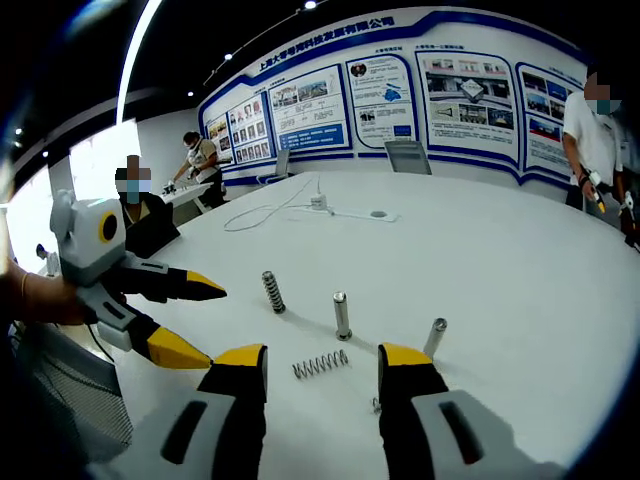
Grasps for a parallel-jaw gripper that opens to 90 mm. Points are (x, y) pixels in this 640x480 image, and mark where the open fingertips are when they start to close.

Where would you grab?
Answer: [[323, 309], [363, 329]]

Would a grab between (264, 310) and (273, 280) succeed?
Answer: Yes

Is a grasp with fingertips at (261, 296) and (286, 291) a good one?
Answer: Yes

